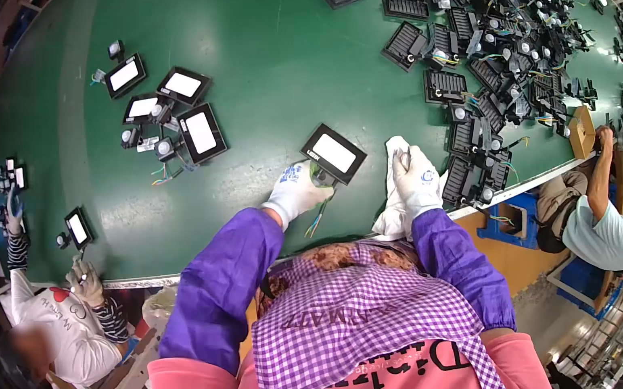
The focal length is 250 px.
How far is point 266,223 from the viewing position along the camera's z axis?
1.123 feet

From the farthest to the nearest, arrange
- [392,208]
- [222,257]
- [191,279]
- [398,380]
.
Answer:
[392,208], [222,257], [191,279], [398,380]

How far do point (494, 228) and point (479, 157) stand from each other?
1019mm

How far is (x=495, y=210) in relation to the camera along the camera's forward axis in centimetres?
111.2

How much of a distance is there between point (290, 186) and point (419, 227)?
23.5cm

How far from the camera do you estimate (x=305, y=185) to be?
395 millimetres

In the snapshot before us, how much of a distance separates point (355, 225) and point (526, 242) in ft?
3.573

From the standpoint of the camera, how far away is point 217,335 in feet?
0.764

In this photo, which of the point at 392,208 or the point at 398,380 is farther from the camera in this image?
the point at 392,208

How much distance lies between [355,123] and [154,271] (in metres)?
0.588

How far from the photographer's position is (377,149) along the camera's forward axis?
0.478m

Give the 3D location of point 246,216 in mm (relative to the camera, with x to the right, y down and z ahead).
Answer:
(-97, 33, 361)

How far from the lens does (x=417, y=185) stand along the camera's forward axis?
0.430m

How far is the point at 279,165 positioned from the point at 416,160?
264 mm

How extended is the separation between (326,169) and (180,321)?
344 millimetres

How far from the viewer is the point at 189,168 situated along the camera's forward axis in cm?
44.1

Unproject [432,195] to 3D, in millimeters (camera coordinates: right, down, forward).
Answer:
(235, 4, 445)

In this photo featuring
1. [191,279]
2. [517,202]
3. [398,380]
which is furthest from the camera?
[517,202]

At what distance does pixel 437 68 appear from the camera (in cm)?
44.4

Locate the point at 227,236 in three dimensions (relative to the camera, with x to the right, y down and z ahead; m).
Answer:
(-0.118, 0.059, 0.335)

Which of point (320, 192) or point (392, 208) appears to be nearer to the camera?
point (320, 192)

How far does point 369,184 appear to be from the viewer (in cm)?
48.9
